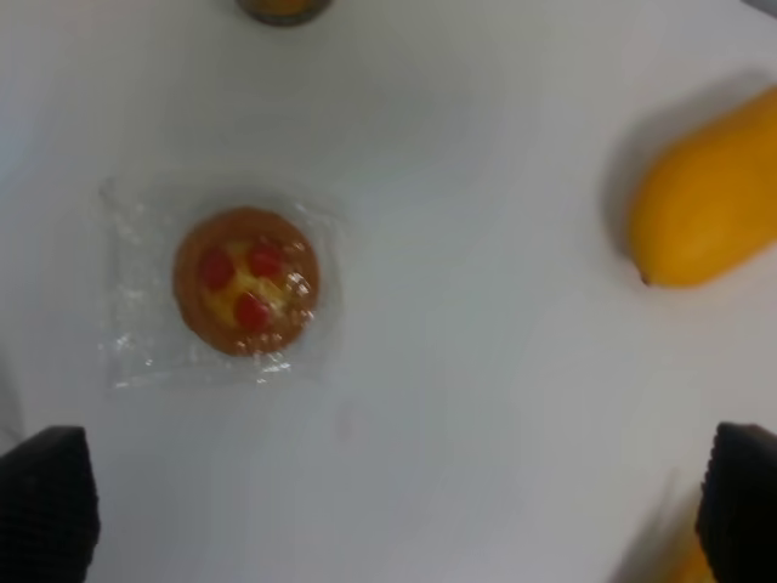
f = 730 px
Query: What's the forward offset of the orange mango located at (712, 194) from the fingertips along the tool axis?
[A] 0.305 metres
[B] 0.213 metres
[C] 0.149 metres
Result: [B] 0.213 metres
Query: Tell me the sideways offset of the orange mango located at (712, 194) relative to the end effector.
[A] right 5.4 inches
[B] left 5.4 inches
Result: [A] right 5.4 inches
